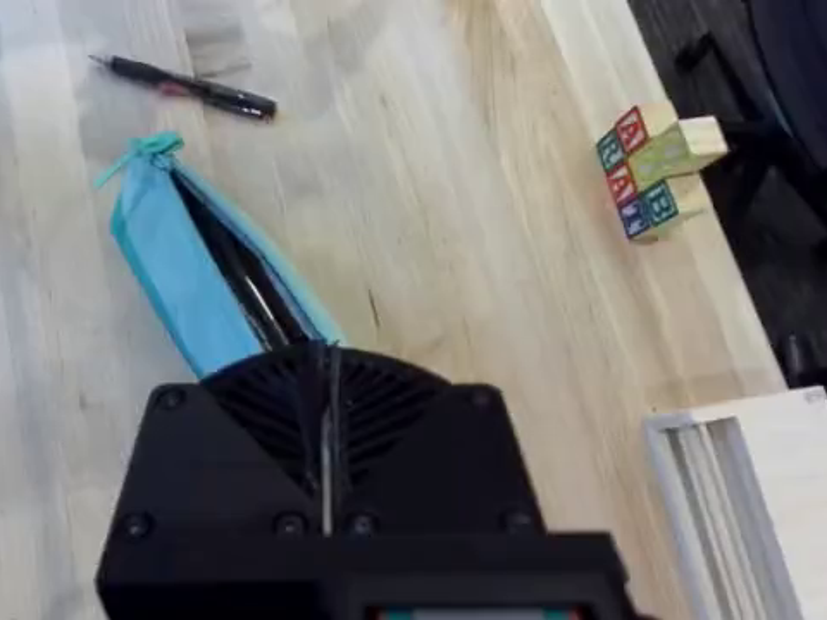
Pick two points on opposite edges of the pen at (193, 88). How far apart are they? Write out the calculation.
Actual size ≈ 14.6 cm
Opposite edges: (92, 59), (276, 113)
Size in the image = √((276 − 92)² + (113 − 59)²) = 192 px
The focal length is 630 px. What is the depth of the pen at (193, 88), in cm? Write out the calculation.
Distance = focal length × actual size / size in the image = 630 × 14.6 / 192 = 47.9 cm
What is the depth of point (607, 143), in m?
0.524
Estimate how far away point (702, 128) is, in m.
0.451
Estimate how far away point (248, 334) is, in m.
0.363
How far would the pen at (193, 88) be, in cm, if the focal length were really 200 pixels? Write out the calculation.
Distance = focal length × actual size / size in the image = 200 × 14.6 / 192 = 15.2 cm
